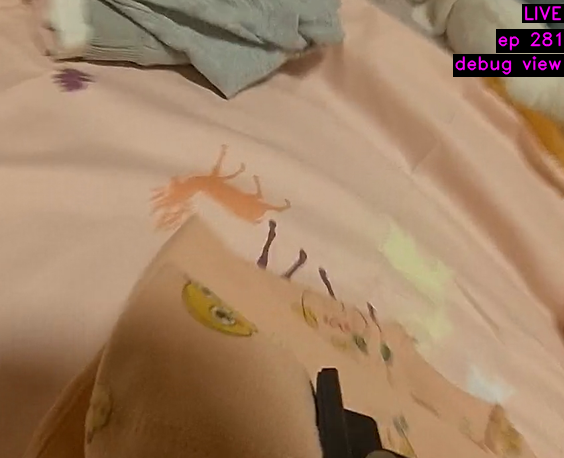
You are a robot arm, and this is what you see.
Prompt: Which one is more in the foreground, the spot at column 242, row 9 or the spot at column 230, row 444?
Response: spot at column 230, row 444

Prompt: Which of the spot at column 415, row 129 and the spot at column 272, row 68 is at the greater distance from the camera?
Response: spot at column 415, row 129

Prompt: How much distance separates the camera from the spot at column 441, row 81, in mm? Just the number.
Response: 370

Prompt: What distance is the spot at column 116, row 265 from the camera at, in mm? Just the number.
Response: 164

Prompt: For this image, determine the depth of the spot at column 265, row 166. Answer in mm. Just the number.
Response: 253

